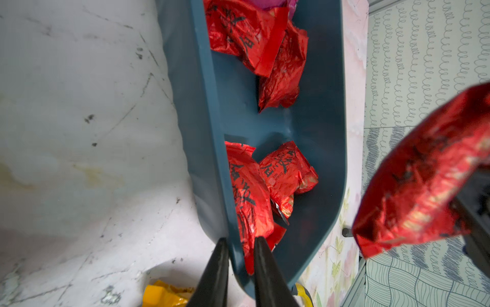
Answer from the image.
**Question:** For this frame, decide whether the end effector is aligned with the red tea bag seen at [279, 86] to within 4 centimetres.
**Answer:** no

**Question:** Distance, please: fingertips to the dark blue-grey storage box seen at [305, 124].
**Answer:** 16.3 centimetres

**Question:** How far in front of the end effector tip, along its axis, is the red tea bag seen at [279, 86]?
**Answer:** 11.9 centimetres

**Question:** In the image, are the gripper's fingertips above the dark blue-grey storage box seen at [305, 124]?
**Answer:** no

